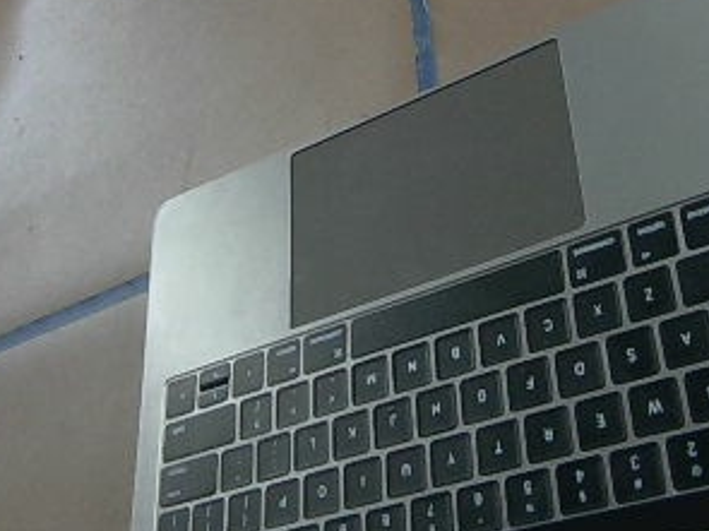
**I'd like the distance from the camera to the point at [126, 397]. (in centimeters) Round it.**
About 52 centimeters

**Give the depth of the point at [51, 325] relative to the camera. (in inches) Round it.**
About 23 inches

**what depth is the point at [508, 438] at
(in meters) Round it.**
About 0.38 meters

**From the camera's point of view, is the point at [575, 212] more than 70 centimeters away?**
Nope

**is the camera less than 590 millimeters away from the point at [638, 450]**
Yep

